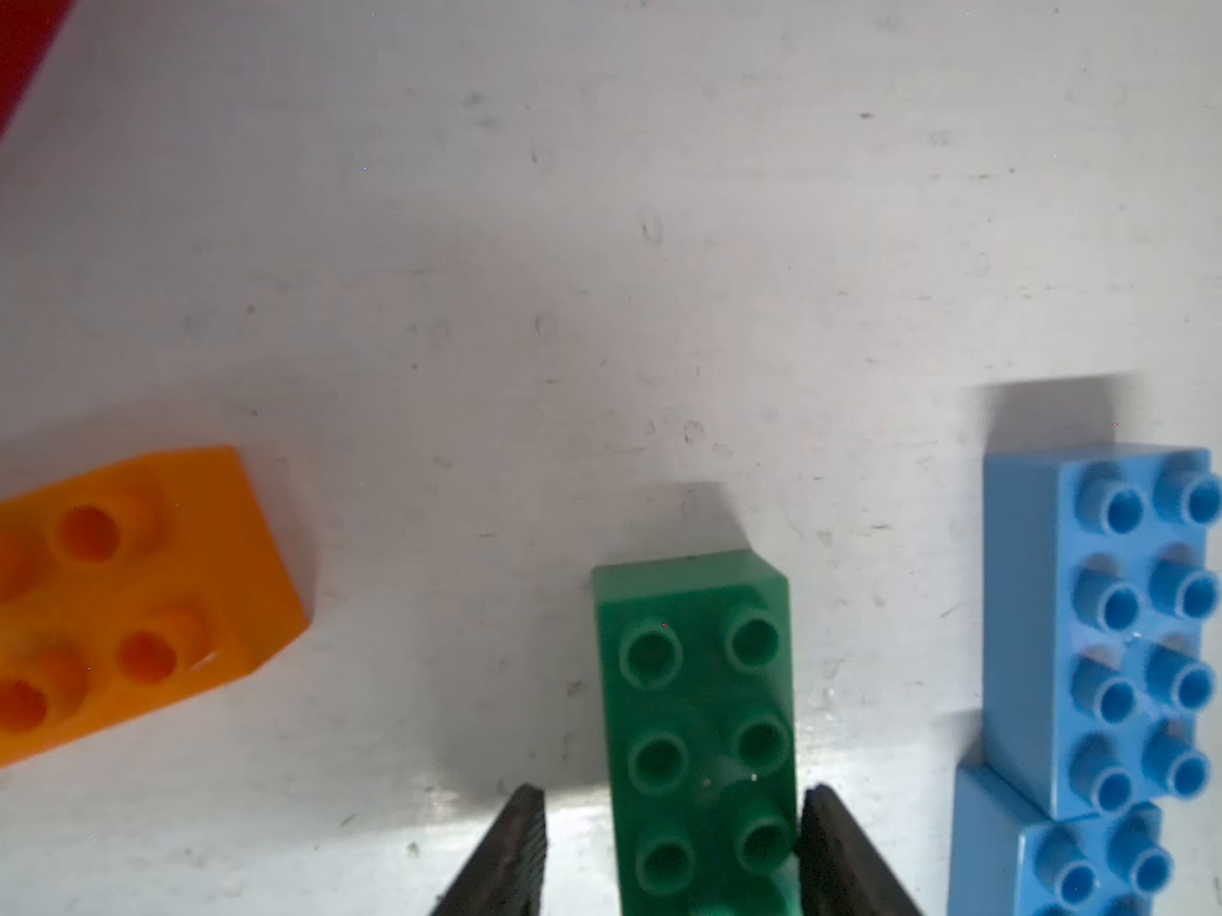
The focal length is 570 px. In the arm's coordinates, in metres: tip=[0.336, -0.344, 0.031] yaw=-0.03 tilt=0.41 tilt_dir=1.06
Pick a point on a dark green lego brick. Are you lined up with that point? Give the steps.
Dark green lego brick: at (697, 766)
Going straight down, the gripper lands at: (670, 812)
Gap right in the image ≈ 0.004 m
Gap up in the image ≈ 0.008 m
Image right, in the arm's axes = (cos(yaw), sin(yaw)) = (cos(-0.03), sin(-0.03)) = (1.000, -0.030)
Image up, in the arm's axes = (-sin(yaw), cos(yaw)) = (0.030, 1.000)
Move = gap right × image right + gap up × image up = 0.004 × (1.000, -0.030) + 0.008 × (0.030, 1.000) = (0.004, 0.008) m
Target = tip + move = (0.336, -0.344) + (0.004, 0.008) = (0.340, -0.336) m
Length of the move = √(0.004² + 0.008²) = 0.009 m
Lined up (within 0.02 m)? 0.009 < 0.02, so yes
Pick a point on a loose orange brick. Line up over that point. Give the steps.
Loose orange brick: at (59, 611)
Going straight down, the gripper lands at: (670, 812)
Gap right in the image ≈ -0.083 m
Gap up in the image ≈ 0.038 m
Image right, in the arm's axes = (cos(yaw), sin(yaw)) = (cos(-0.03), sin(-0.03)) = (1.000, -0.030)
Image up, in the arm's axes = (-sin(yaw), cos(yaw)) = (0.030, 1.000)
Move = gap right × image right + gap up × image up = -0.083 × (1.000, -0.030) + 0.038 × (0.030, 1.000) = (-0.082, 0.040) m
Target = tip + move = (0.336, -0.344) + (-0.082, 0.040) = (0.254, -0.304) m
Length of the move = √((-0.082)² + 0.040²) = 0.091 m
Lined up before moving (within 0.02 m)? 0.091 ≥ 0.02, so no
